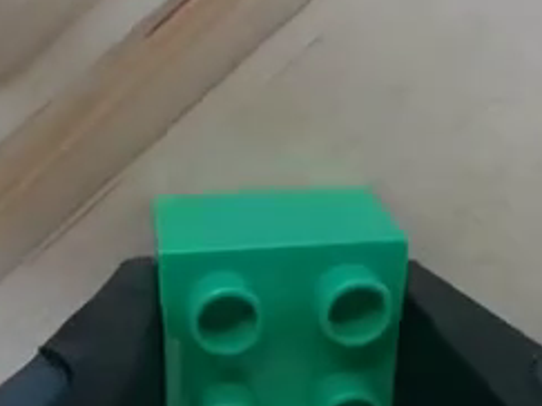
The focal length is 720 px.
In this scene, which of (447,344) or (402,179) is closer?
(447,344)

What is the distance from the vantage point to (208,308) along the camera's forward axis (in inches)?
3.43

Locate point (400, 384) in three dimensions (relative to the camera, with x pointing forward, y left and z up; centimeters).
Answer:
(9.3, -1.6, -2.3)

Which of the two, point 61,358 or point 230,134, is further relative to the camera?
point 230,134

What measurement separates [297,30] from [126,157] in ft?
0.10

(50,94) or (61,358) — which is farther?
(50,94)

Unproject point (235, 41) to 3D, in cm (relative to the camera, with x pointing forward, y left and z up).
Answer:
(9.5, 0.5, 2.1)

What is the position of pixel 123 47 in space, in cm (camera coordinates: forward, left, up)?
(9.3, 1.9, 2.0)

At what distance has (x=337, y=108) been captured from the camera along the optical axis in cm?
10.1

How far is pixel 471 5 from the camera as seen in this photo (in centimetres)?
9.9

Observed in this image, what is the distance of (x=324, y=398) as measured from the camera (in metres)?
0.09

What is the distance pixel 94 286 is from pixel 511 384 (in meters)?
0.06

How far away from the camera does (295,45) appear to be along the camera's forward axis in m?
0.10

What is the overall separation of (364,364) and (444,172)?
0.03 metres

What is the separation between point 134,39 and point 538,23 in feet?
0.18

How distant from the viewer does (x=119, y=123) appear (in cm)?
9.6

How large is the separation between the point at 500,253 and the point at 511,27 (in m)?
0.04

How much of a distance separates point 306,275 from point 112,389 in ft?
0.10

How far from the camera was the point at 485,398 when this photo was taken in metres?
0.07

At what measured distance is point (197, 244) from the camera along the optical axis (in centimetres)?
8.6

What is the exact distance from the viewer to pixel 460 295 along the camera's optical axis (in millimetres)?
94
